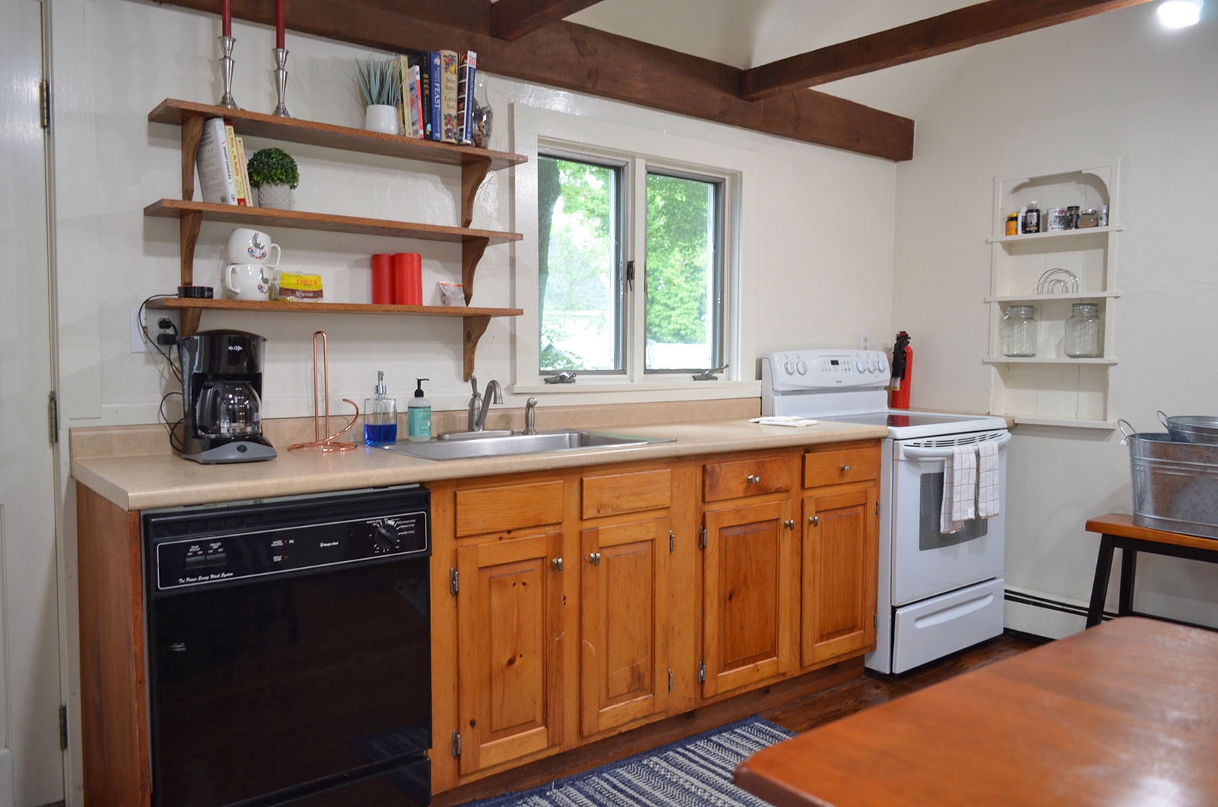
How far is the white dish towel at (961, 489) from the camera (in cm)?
323.4
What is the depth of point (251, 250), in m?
2.242
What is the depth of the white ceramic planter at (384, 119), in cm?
245.3
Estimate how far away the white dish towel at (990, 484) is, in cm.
333.2
